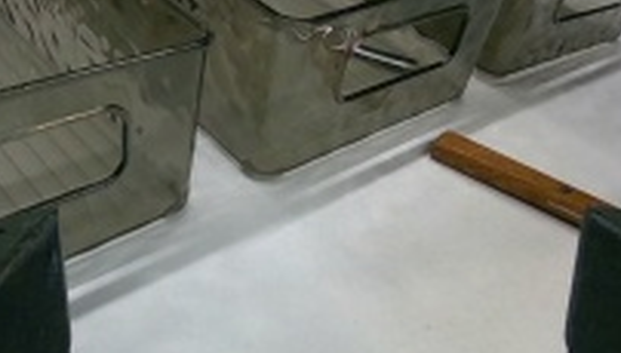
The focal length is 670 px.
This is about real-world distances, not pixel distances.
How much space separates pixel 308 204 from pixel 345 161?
0.121 feet

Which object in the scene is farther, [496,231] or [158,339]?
[496,231]

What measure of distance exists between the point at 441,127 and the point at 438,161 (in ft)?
0.097

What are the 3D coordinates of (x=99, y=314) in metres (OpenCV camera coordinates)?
(-0.070, 0.046, 0.217)

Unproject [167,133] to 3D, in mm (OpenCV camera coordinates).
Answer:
(-50, -15, 228)

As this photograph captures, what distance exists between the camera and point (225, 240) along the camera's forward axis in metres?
0.255

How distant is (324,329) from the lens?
232mm

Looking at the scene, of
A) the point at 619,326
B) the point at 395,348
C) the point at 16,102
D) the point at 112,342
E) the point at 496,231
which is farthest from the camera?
the point at 496,231

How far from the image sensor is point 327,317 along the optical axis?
236mm

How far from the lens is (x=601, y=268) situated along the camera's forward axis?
89 mm

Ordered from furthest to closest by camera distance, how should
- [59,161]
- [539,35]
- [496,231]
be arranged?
[539,35] > [496,231] > [59,161]

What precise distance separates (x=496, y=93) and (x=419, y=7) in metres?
0.119

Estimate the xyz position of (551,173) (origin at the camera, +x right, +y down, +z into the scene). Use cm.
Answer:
(11.7, -0.1, 33.4)

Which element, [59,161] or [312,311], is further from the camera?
[59,161]

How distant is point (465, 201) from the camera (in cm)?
30.4

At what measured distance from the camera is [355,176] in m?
0.301

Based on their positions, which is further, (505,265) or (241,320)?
(505,265)

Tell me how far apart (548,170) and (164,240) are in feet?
0.638

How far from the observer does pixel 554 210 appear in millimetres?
301

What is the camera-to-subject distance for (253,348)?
22.0cm

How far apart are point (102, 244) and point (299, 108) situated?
0.307 ft

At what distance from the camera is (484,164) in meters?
0.312

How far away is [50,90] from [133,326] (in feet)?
0.270
